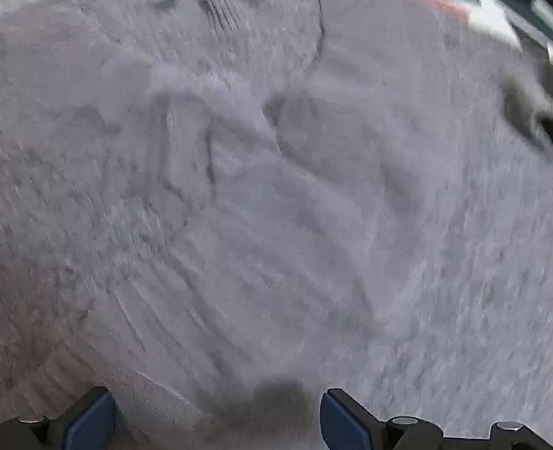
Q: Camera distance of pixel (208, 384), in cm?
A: Close to 16.3 centimeters.
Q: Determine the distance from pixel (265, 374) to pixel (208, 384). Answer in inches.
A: My estimate is 0.9 inches.
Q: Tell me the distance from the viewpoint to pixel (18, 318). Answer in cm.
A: About 16.2 centimeters from the camera.
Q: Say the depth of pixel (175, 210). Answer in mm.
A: The depth is 202 millimeters.
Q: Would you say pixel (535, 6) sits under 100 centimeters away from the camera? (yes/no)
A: yes
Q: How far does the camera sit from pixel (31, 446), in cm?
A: Roughly 7.6 centimeters.
